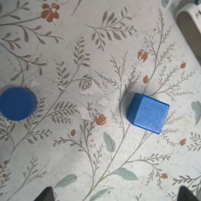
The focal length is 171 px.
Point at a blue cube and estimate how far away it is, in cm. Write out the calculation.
Location: (147, 113)
Edges: (141, 128), (152, 98)
Apparent span = √((152 - 141)² + (128 - 98)²) = 32 px
Physical span ≈ 2.9 cm
Depth = focal length · physical span / apparent span = 171 · 2.9 / 32 = 15.5 cm
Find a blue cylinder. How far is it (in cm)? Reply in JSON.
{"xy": [17, 103], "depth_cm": 16.1}
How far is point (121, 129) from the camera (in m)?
0.194
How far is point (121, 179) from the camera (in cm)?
19.8
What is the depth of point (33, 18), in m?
0.172
